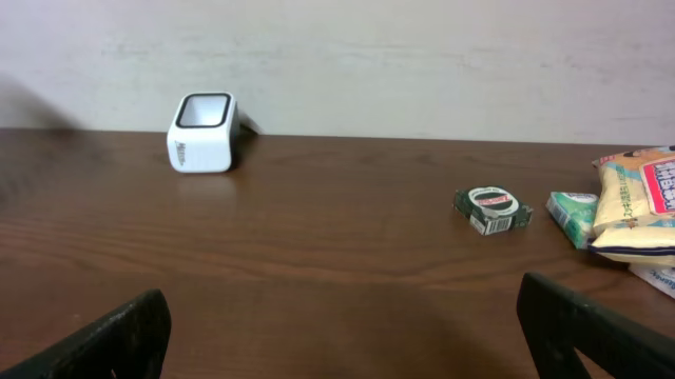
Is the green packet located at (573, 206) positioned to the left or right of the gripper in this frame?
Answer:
right
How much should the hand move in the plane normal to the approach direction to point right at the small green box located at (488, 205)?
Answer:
17.3 centimeters to the right, 10.7 centimeters down
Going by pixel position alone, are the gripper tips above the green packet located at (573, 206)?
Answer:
no
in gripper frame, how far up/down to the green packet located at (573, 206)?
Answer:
10.5 centimeters down
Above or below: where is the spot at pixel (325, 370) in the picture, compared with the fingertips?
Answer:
below
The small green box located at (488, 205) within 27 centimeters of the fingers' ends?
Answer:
no
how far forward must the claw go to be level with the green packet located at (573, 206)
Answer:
~26.6 centimeters
